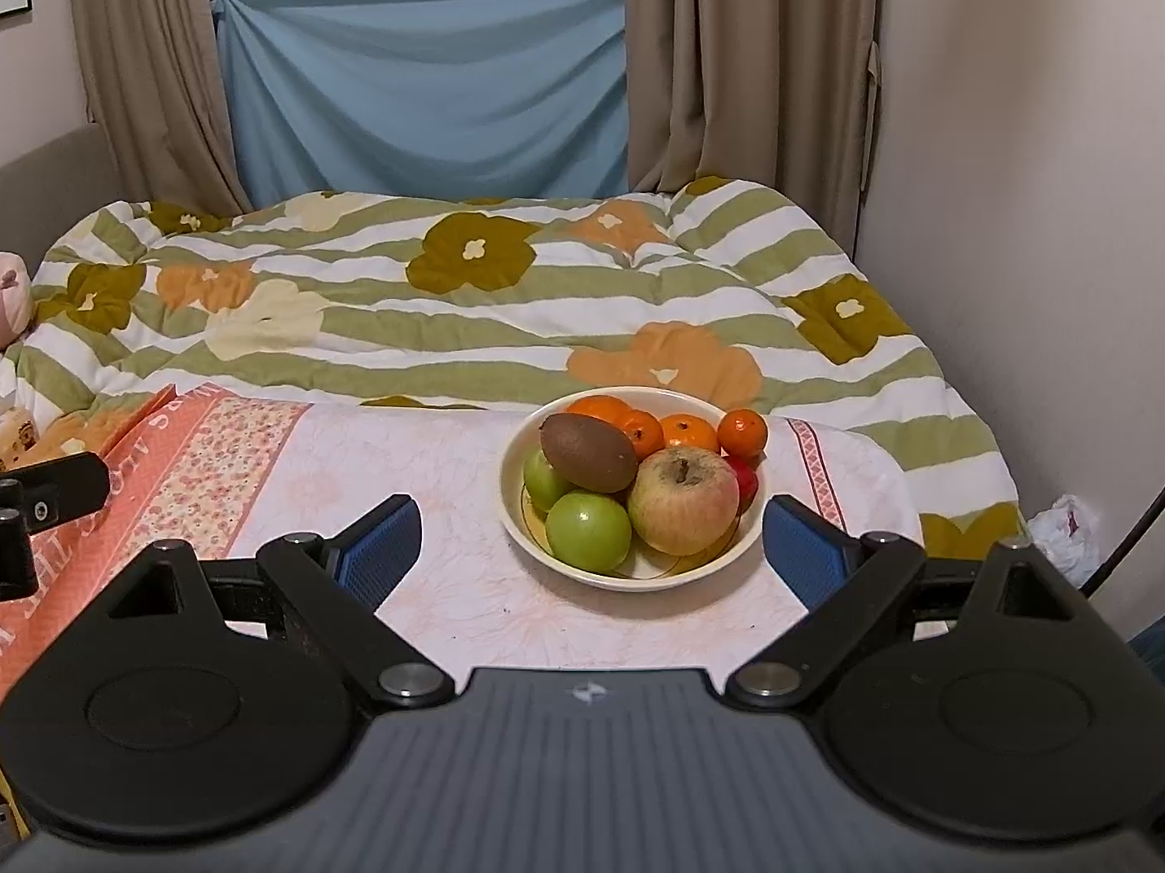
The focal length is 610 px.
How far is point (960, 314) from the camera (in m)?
1.076
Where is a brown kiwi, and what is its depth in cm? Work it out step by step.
Location: (589, 451)
Opposite edges: (539, 434), (636, 471)
Span in pixels = sqrt((636 - 539)^2 + (471 - 434)^2) = 104 px
Actual span ≈ 6.5 cm
Depth = focal length * actual span / span in pixels = 610 * 6.5 / 104 = 38.1 cm
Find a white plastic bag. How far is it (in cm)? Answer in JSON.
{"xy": [1065, 533], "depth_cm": 67.8}
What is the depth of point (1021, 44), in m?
0.747
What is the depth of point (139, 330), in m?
0.950
